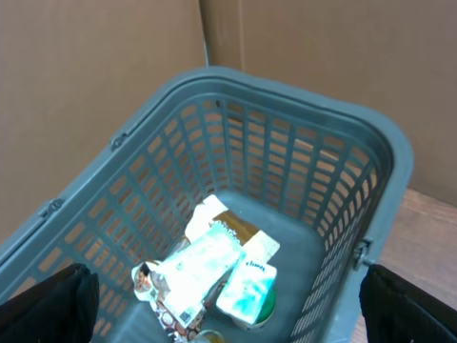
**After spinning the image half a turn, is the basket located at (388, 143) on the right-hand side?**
No

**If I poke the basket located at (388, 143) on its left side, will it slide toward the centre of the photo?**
No

